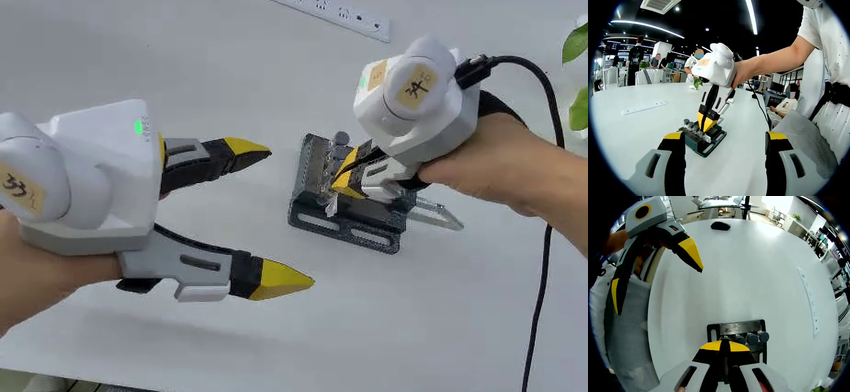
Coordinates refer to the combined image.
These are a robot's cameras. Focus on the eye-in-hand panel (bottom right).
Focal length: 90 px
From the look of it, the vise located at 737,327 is 150 mm from the camera.
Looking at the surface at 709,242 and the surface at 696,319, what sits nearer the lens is the surface at 696,319.
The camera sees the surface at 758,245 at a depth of 281 mm.
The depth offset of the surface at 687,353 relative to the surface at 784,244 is -140 mm.
